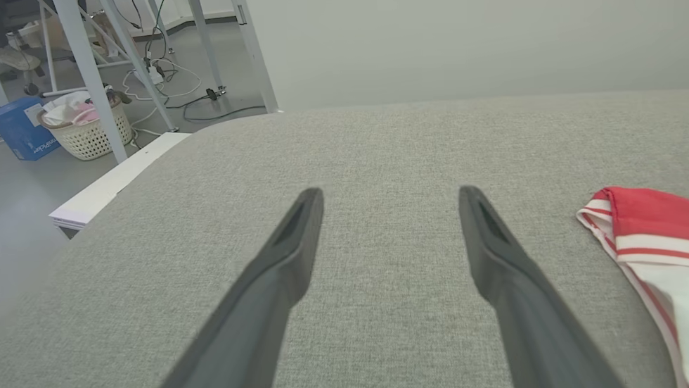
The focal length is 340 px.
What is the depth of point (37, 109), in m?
1.265
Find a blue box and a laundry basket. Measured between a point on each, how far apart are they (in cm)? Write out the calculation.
Blue box: at (26, 136), depth ≈ 125.3 cm
Laundry basket: at (82, 139), depth ≈ 116.3 cm
Gap in the image plane ≈ 31.8 cm
Depth gap = 125.3 - 116.3 = 9.0 cm
Distance = √(gap in the image plane² + depth gap²) = √(31.8² + 9.0²) = 33.0 cm
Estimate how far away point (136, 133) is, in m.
1.348
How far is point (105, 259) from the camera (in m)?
0.275
